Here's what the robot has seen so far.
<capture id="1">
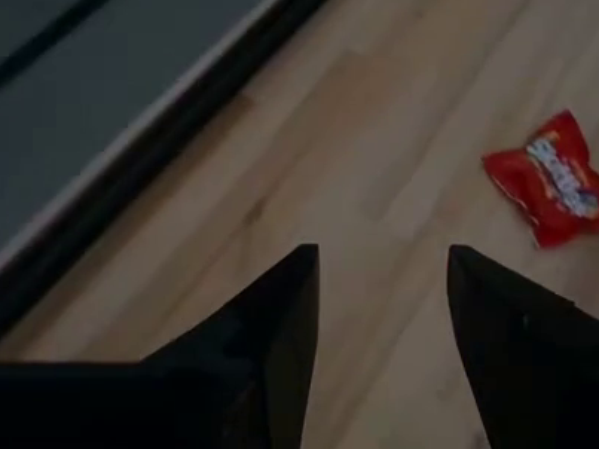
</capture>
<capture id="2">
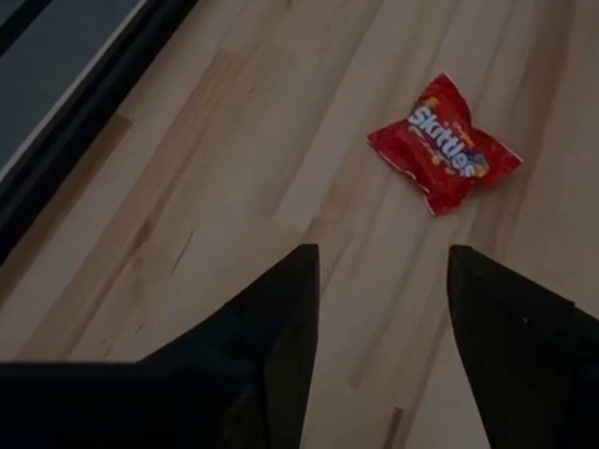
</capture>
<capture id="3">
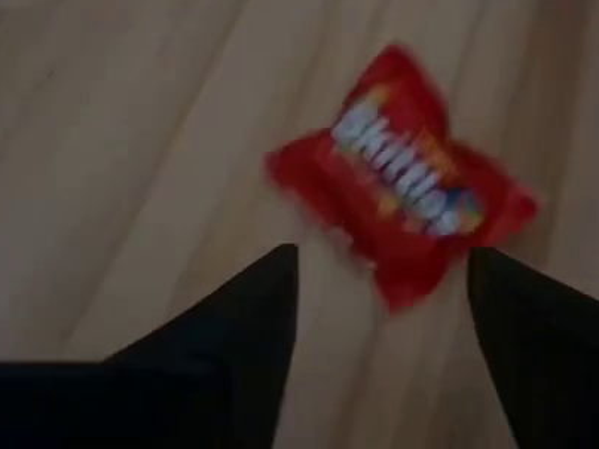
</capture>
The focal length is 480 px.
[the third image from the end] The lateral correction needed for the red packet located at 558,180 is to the right.
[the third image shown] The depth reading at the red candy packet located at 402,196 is 16.3cm.
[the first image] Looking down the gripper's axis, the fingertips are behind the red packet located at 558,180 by 19.1cm.
